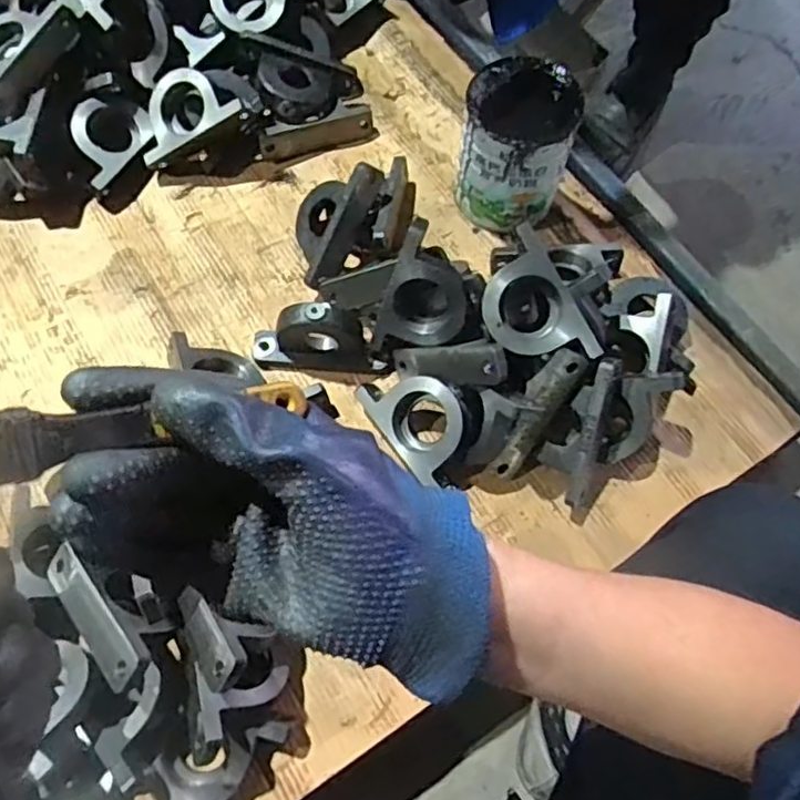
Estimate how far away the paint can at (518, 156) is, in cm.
81.3
